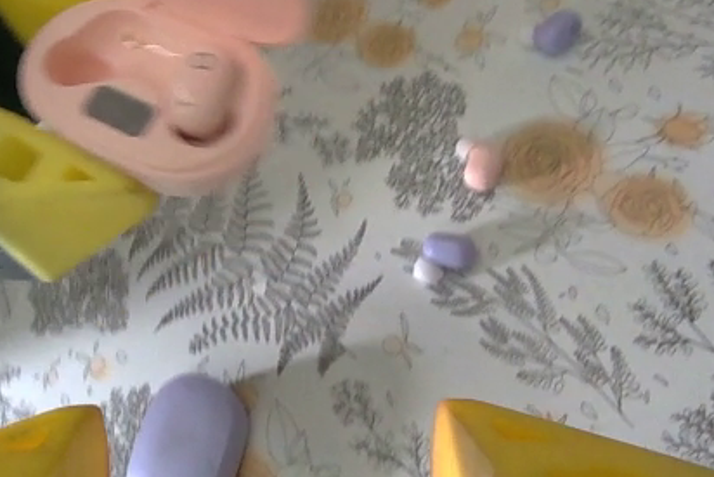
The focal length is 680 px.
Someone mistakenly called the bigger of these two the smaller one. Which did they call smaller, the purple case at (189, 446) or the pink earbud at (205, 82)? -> The purple case
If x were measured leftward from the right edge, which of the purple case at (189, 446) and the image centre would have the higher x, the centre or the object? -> The object
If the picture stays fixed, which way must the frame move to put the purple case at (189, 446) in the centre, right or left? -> Left
